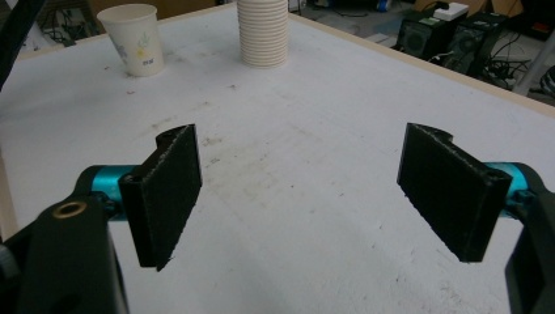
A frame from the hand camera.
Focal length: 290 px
Figure out whether the spot at (202, 118) or the spot at (157, 80) is nearer the camera. spot at (202, 118)
Need the closer of the spot at (272, 79) and the spot at (499, 25) to the camera. spot at (272, 79)
Estimate the distance from the camera to the spot at (131, 254). (in mm) A rough figure will do. Number only. 212
Camera-to-spot at (475, 98) range? (in mm) A rough figure will do. Number only. 365
